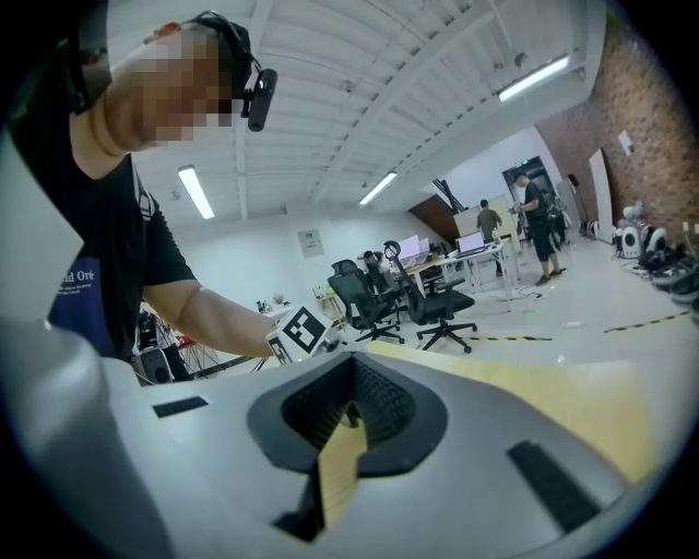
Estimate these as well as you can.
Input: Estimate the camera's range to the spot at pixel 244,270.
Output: 279 cm
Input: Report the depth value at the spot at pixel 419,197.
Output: 440 cm
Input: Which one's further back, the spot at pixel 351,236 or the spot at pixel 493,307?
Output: the spot at pixel 351,236
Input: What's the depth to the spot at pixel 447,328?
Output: 148 cm
